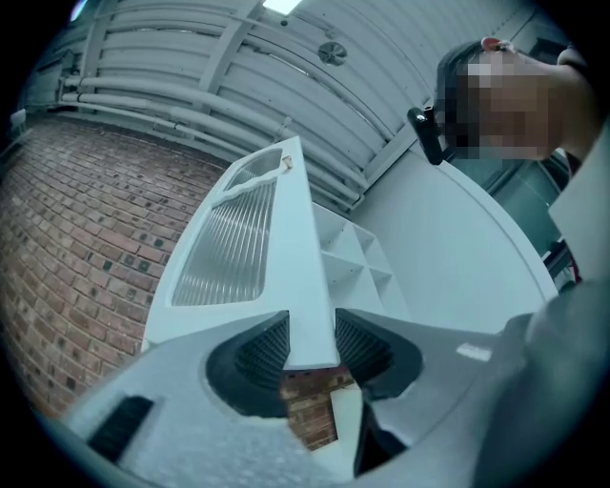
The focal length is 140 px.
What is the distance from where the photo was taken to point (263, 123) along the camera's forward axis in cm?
86.2

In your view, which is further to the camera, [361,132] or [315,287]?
[361,132]

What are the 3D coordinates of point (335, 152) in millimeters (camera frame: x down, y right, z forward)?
(-1002, 311, 1447)

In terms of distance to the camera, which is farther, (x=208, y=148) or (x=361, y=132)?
(x=361, y=132)

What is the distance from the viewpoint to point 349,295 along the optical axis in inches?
26.49

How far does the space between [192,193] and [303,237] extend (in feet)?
3.026

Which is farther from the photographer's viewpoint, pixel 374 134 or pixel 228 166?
pixel 374 134

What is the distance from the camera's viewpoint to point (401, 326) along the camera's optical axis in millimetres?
61

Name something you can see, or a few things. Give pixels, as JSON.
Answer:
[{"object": "open cabinet door", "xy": [286, 248]}]

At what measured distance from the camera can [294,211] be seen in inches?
5.98

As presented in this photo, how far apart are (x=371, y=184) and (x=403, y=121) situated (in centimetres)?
84.6

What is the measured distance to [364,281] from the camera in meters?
0.638

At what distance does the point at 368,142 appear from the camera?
1.361 metres

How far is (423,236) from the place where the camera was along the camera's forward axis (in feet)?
3.137

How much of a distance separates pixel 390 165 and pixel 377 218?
2.162 feet

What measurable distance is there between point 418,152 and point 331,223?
130.0 centimetres

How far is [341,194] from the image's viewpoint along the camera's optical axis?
145.6 centimetres

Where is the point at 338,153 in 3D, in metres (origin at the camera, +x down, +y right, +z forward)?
(-0.997, 0.356, 1.455)
